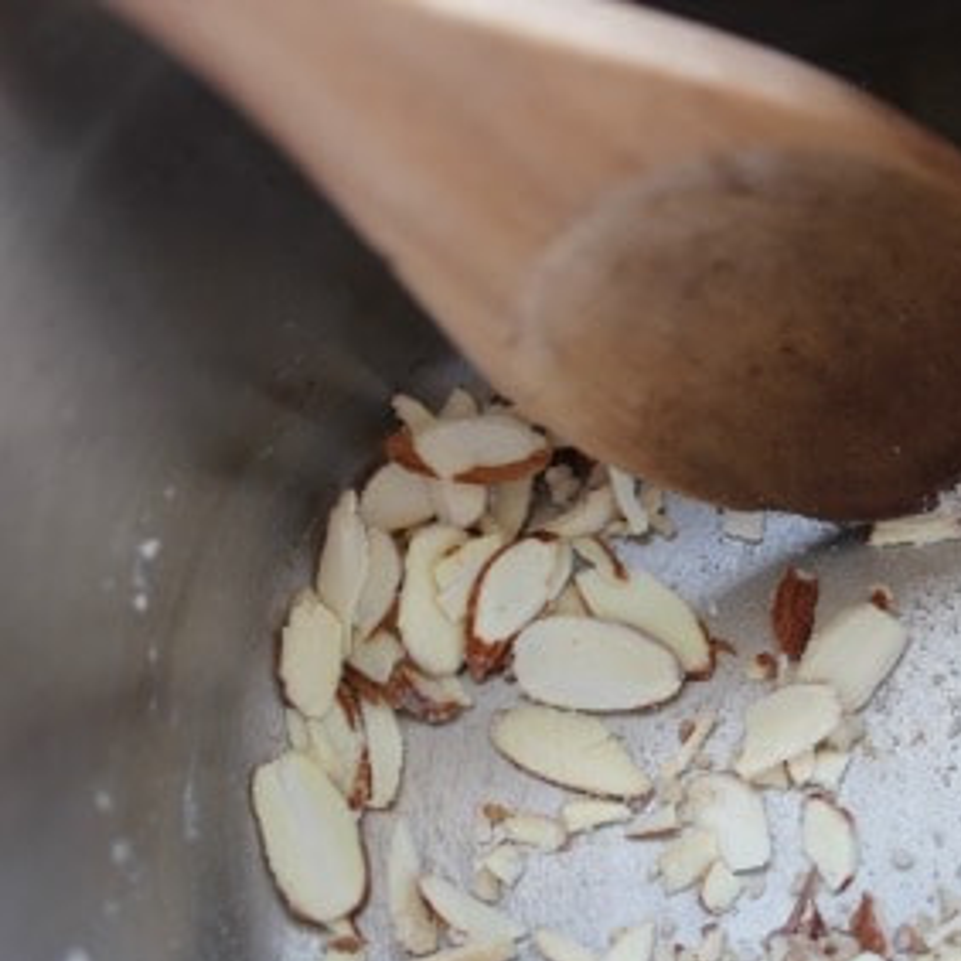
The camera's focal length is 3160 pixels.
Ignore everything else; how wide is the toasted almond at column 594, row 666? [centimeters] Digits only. 1.1
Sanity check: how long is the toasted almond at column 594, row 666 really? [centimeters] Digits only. 2.0
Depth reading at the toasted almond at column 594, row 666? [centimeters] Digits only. 38.1
